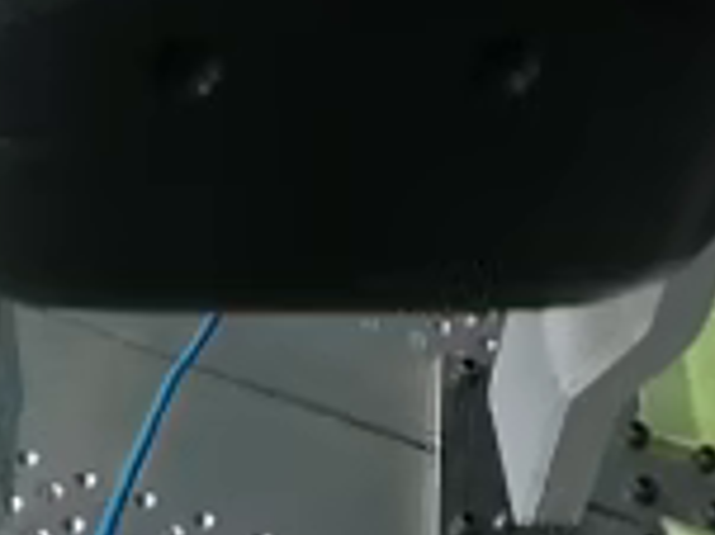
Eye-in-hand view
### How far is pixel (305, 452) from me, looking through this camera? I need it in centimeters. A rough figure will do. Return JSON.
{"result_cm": 49}

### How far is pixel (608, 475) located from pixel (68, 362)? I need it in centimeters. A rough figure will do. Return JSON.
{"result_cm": 21}

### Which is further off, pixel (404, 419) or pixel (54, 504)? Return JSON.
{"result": "pixel (404, 419)"}

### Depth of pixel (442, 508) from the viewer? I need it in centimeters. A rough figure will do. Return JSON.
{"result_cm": 49}

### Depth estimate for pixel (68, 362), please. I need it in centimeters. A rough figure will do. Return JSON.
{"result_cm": 48}

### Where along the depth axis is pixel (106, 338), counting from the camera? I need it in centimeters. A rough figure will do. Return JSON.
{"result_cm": 49}

